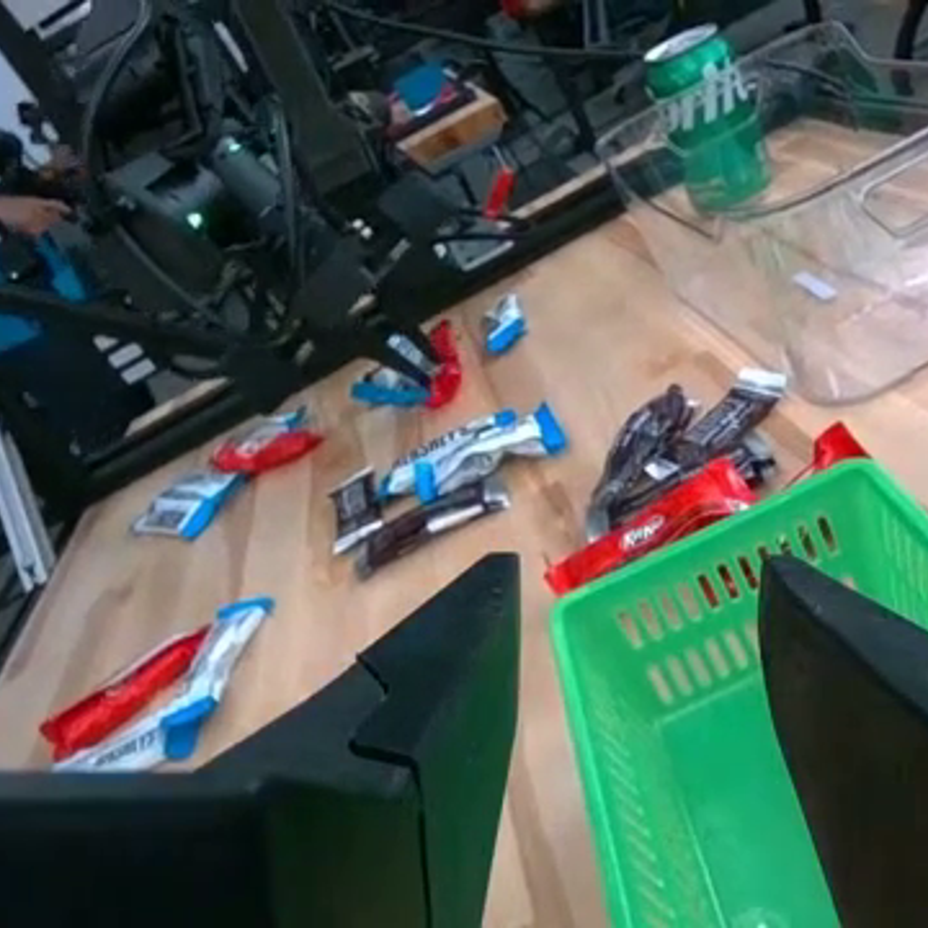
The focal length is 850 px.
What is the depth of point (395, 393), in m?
0.612
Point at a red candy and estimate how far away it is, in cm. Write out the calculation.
Location: (715, 493)
Endpoints: (548, 570), (744, 477)
Size in pixels = √((744 − 548)² + (570 − 477)²) = 217 px
True size ≈ 9.1 cm
Distance = focal length × true size / size in pixels = 850 × 9.1 / 217 = 35.6 cm
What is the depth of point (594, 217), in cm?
74.4
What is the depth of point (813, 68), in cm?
65.0
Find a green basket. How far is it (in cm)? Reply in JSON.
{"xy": [707, 862], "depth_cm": 23.9}
